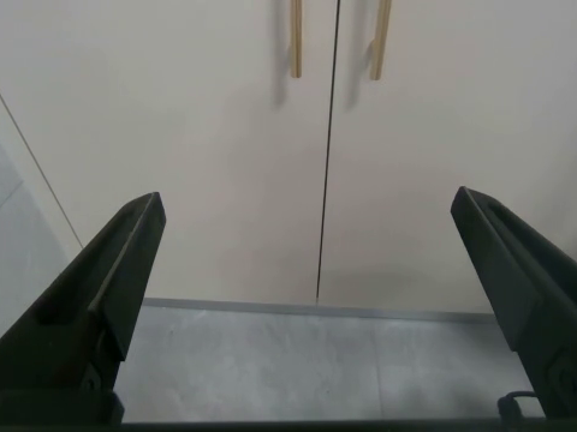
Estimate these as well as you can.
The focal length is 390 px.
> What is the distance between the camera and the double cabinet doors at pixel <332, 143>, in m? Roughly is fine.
0.48
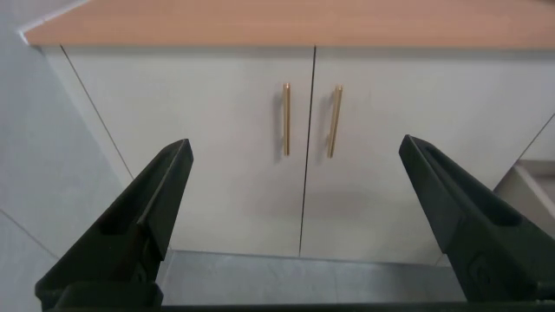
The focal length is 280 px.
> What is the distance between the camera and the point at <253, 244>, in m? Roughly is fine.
0.80
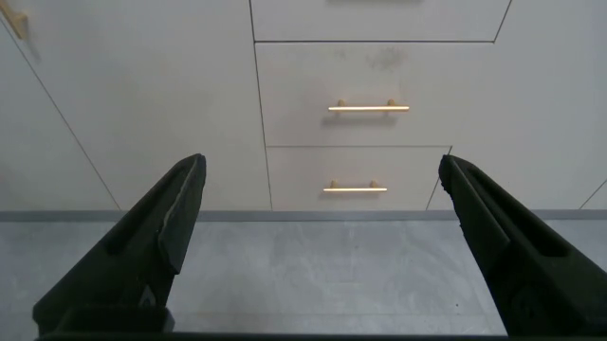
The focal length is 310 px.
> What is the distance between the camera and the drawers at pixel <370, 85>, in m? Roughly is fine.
0.56
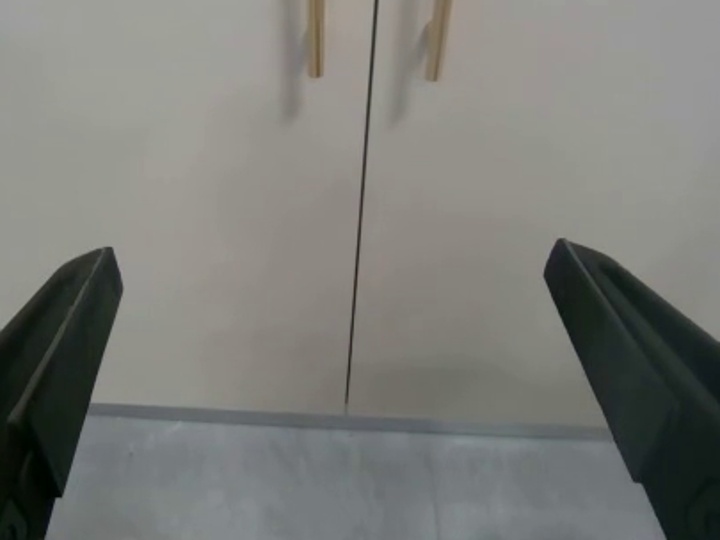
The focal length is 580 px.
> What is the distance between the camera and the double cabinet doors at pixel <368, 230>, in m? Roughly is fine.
0.52
